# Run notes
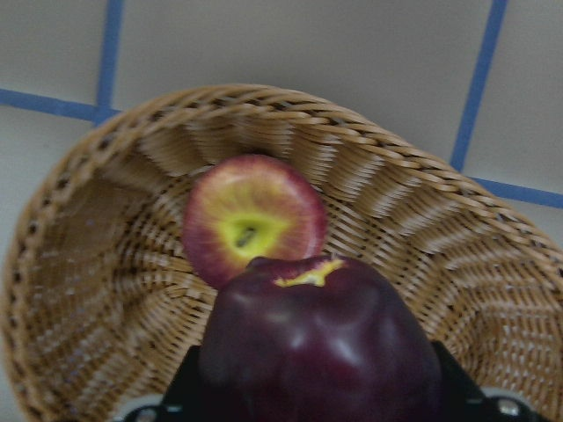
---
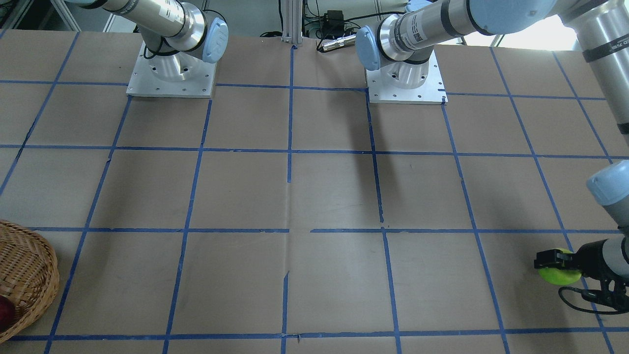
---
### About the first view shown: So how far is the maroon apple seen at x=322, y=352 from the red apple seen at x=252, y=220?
0.080 m

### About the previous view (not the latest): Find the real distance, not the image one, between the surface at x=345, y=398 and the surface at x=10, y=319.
0.172 m

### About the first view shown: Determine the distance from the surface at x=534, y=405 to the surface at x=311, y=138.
0.216 m

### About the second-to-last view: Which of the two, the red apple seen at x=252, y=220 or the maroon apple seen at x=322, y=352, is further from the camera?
the red apple

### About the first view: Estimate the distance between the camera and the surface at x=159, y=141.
0.208 m

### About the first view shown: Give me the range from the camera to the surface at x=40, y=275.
0.209 m

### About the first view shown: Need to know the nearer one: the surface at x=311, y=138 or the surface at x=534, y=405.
the surface at x=311, y=138

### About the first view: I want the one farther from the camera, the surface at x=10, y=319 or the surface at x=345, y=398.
the surface at x=10, y=319

